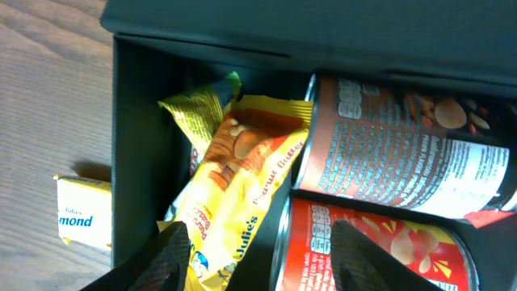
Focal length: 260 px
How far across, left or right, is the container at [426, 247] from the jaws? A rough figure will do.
About 9 centimeters right.
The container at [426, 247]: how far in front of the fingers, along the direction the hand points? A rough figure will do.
Looks like 4 centimeters.
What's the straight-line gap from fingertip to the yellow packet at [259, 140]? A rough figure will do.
Estimated at 6 centimeters.
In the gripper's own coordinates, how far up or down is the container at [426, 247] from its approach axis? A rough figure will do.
Move 4 centimeters down.
